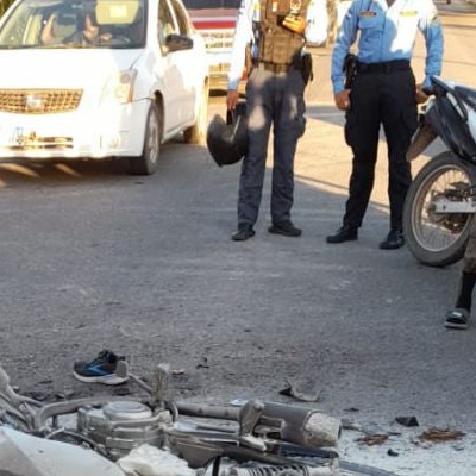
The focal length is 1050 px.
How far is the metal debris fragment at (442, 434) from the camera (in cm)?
436.3
